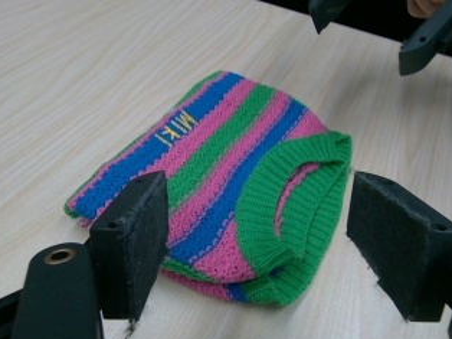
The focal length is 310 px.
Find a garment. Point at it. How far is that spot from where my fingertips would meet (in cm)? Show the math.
Where the fingertips would meet: pixel (258, 194), depth ≈ 11.4 cm
Garment: pixel (229, 179), depth ≈ 19.3 cm
Forward = object depth − fingertip depth = 19.3 − 11.4 = 7.9 cm
Right of the fingertips ≈ -1.1 cm
Down from the fingertips ≈ -0.4 cm
Distance = √(forward² + right² + down²) = √(7.9² + (-1.1)² + (-0.4)²) = 8.0 cm
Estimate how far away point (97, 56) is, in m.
0.297
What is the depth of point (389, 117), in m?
0.273
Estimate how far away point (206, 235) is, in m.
0.165
